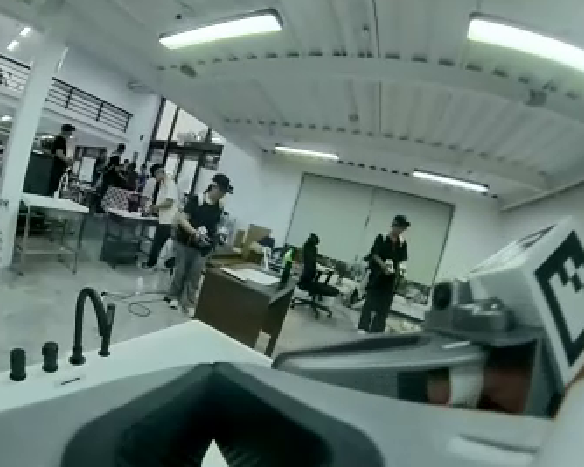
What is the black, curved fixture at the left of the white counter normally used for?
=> It is normally used for dispensing water.
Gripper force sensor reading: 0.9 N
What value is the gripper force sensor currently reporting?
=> The gripper force sensor is reporting 0.9 N.
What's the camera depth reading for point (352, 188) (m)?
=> 5.79 meters
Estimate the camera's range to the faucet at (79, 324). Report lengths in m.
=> 0.59 meters
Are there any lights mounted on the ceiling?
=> Yes, there are.
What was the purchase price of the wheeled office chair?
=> The price of the chair cannot be determined from the photograph.
